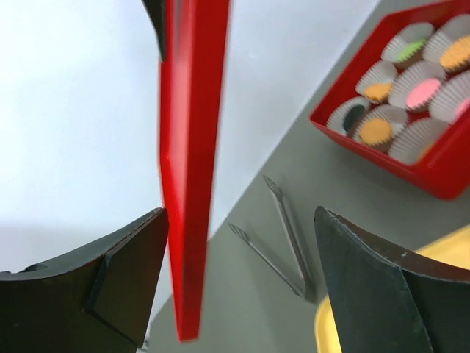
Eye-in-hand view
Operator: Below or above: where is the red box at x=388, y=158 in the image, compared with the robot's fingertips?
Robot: above
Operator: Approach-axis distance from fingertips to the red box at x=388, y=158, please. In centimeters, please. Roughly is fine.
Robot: 13 cm
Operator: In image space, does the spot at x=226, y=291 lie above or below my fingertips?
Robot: below
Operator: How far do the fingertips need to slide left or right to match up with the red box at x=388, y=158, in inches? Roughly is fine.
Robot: right: 6 in
